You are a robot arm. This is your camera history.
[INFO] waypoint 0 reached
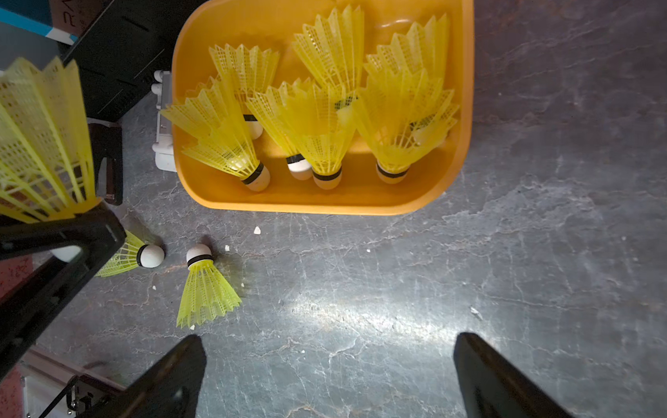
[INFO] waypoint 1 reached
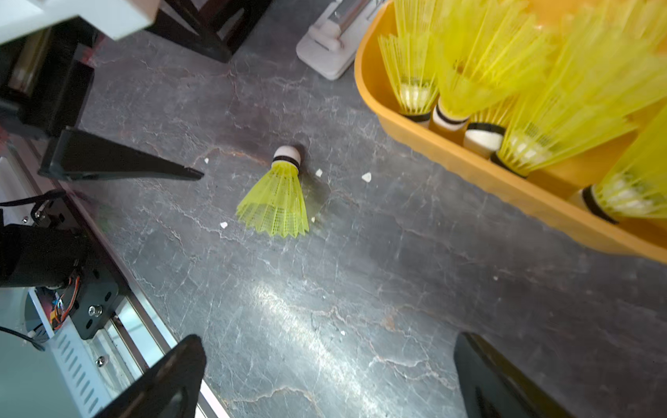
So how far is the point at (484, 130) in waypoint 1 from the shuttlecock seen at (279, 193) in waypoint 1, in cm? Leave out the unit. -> 16.6
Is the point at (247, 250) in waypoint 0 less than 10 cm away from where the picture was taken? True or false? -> False
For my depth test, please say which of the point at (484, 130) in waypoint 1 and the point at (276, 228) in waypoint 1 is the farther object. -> point at (276, 228) in waypoint 1
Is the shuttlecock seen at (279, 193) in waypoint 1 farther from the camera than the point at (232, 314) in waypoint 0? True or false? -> False
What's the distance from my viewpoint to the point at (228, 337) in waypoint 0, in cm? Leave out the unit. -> 31.9
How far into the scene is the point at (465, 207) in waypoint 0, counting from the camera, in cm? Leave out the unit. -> 21.8
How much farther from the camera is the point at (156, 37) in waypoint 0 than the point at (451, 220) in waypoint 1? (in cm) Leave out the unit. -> 5.4
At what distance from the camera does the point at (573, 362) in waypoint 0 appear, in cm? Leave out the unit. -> 20.0
